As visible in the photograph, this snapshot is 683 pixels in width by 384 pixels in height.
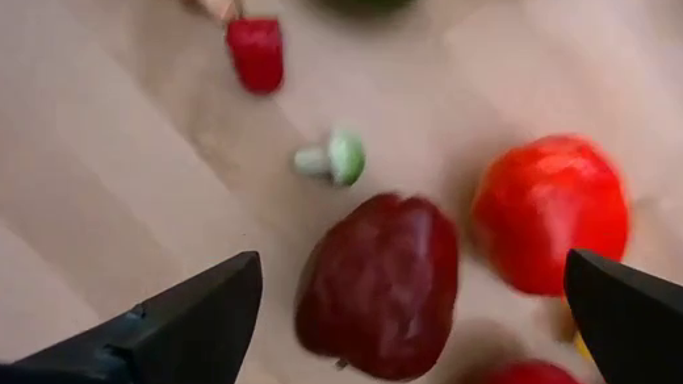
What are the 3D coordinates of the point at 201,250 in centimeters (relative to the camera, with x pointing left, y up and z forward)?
(7.4, -3.1, 23.4)

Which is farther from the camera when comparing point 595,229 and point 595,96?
point 595,96

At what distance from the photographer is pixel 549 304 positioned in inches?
9.83

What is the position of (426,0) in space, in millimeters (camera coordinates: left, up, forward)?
(-47, 106, 235)

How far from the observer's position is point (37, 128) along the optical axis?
0.224 m

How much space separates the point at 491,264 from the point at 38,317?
0.238 metres

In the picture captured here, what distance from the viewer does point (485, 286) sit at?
24.6 cm

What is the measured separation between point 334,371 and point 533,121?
0.609 feet

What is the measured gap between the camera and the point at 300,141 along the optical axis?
0.769 ft

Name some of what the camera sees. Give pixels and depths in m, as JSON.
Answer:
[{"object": "dark red fruit", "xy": [378, 284], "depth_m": 0.175}, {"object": "red tomato", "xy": [549, 212], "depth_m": 0.188}]

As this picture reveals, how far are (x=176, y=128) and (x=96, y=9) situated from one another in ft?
0.227

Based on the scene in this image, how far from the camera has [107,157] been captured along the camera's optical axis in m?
0.228

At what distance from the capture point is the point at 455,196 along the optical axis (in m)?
0.242

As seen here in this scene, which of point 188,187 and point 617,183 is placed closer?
point 617,183

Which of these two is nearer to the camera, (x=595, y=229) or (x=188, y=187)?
(x=595, y=229)

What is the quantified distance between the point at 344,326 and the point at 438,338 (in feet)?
0.134

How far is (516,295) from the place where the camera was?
24.8 centimetres

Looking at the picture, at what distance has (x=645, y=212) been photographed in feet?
0.824
